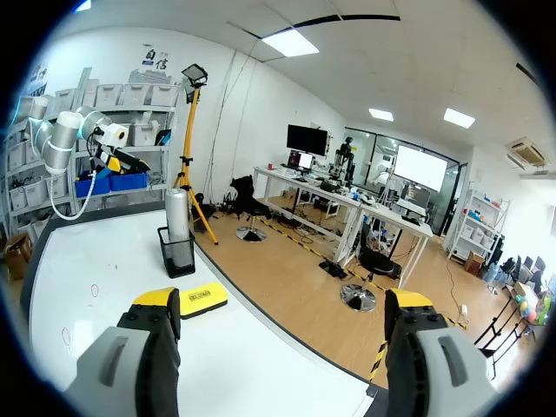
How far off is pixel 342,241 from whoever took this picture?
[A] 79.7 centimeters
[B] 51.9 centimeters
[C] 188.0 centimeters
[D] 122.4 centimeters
[C] 188.0 centimeters
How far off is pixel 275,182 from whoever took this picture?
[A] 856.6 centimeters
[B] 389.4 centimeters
[B] 389.4 centimeters
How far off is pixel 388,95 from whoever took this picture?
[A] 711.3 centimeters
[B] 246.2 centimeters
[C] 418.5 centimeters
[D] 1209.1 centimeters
[B] 246.2 centimeters
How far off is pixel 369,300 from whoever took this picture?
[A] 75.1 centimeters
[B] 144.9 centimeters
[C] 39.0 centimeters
[B] 144.9 centimeters
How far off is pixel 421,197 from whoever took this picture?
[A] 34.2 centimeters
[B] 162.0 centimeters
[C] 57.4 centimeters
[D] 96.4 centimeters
[B] 162.0 centimeters
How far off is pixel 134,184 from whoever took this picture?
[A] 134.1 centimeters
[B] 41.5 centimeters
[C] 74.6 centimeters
[A] 134.1 centimeters
